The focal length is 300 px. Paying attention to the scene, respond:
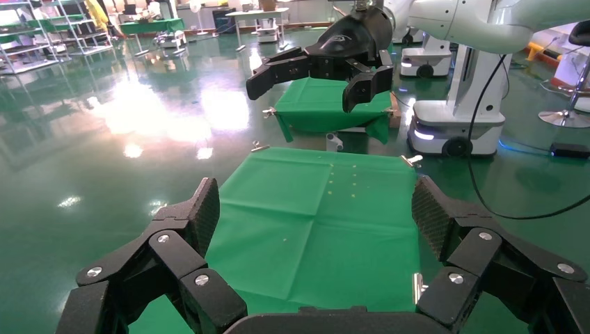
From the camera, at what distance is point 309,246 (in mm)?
757

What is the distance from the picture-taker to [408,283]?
66.9 centimetres

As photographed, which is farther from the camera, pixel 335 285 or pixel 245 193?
pixel 245 193

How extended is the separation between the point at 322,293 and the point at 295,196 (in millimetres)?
340

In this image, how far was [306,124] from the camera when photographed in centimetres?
162.7

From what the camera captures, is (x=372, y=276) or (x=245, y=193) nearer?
(x=372, y=276)

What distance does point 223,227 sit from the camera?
813 millimetres

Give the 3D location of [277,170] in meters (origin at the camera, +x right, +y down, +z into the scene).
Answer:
(-0.064, -0.002, 1.052)

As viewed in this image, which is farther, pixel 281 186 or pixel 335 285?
pixel 281 186

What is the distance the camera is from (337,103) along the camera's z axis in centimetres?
164.8

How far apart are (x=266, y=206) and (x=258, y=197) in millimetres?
52

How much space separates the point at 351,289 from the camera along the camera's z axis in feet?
2.143

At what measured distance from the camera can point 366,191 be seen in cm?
95.1

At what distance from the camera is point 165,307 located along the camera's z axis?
24.52 inches

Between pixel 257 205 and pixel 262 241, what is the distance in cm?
14.6

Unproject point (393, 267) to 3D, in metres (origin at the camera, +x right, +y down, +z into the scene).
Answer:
(0.228, 0.226, 0.705)

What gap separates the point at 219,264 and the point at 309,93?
4.225 ft

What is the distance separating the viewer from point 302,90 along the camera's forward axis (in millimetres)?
1821

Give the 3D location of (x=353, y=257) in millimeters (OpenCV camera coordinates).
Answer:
(138, 208, 730)

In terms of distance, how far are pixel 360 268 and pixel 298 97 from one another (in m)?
1.227

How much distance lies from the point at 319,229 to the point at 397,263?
0.209 m
